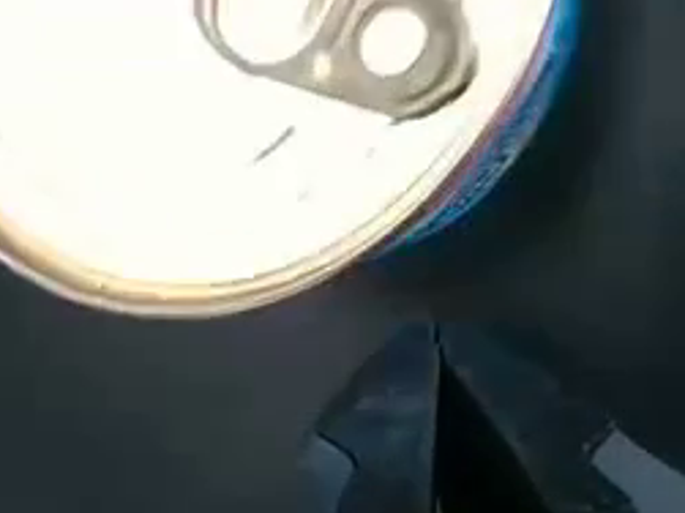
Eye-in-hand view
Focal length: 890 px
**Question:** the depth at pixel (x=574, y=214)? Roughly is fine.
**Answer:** 12 cm

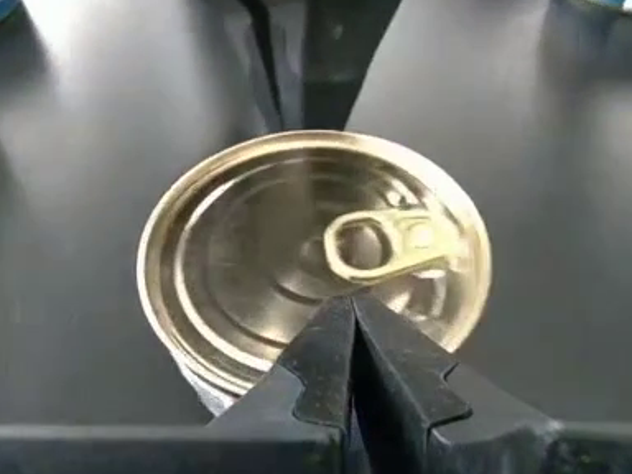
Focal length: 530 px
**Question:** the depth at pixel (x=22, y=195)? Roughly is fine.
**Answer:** 21 cm

